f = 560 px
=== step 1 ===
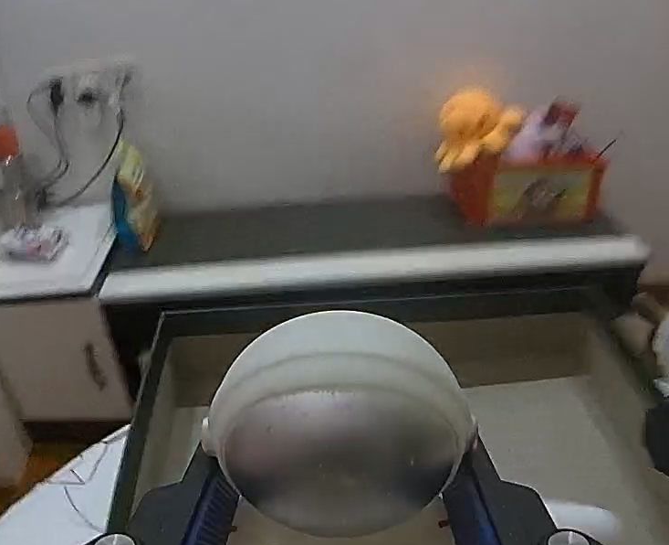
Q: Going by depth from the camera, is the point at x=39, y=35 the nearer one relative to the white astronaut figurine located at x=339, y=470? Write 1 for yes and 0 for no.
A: 0
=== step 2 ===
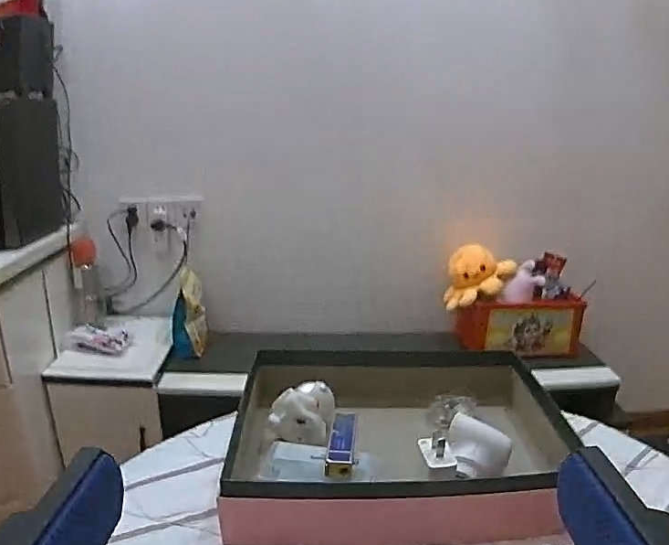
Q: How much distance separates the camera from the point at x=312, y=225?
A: About 153.4 cm
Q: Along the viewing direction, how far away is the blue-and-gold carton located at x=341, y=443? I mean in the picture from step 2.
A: About 41.3 cm
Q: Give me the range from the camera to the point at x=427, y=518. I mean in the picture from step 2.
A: About 35.9 cm
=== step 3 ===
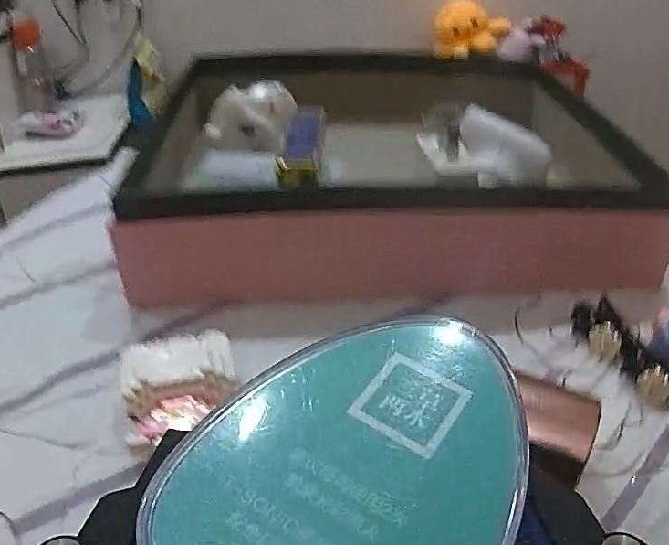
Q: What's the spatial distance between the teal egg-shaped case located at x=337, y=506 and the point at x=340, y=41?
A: About 140.2 cm
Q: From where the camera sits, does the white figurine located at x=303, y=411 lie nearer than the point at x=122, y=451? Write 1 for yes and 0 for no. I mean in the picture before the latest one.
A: 1
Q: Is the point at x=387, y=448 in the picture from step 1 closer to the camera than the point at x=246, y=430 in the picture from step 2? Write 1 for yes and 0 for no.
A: 1
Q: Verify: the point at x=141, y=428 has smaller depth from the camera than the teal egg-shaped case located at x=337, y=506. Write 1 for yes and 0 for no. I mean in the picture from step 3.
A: 0
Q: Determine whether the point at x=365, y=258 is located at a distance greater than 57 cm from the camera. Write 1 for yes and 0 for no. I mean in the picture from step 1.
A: 1
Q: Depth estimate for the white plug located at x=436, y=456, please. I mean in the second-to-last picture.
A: About 39.2 cm
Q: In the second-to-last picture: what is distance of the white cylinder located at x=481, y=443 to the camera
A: About 41.3 cm
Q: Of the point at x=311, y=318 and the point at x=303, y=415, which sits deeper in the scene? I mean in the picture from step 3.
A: The point at x=311, y=318
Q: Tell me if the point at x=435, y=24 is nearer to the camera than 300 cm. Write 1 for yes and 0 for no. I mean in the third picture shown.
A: 1
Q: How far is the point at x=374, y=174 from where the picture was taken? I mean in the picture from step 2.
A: About 150.7 cm
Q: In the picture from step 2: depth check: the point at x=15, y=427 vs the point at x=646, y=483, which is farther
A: The point at x=15, y=427
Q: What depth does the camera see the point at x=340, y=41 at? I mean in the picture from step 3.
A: About 133.7 cm
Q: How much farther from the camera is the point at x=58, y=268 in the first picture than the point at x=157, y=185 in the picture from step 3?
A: 76.3 cm
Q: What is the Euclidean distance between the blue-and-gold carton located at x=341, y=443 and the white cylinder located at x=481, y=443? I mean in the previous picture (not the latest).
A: About 10.9 cm
